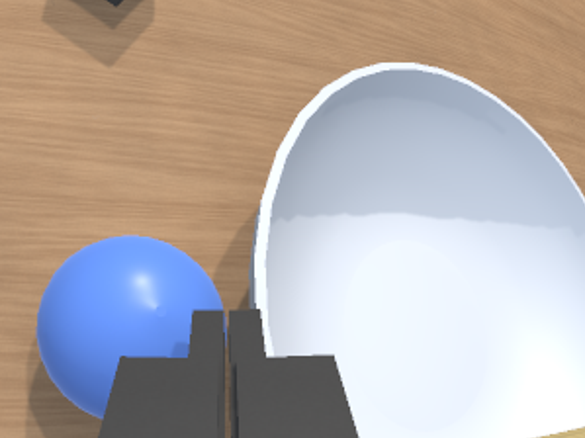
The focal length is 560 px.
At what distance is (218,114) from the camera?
198 millimetres

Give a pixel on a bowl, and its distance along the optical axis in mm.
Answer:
(439,266), 223 mm

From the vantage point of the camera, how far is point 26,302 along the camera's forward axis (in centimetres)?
14.1

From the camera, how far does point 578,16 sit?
46.1 centimetres

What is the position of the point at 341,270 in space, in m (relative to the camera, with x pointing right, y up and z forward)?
(0.017, -0.018, 0.196)

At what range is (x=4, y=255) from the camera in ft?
0.465

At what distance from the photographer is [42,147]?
0.158 metres

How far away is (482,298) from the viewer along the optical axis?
0.230 meters

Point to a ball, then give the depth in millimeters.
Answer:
(118, 313), 109 millimeters

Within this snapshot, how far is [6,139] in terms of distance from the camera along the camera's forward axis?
0.501ft

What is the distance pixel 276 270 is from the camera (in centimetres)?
16.5

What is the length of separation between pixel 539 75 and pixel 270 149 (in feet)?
0.803

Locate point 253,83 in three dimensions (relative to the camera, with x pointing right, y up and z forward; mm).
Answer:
(-15, 53, 213)
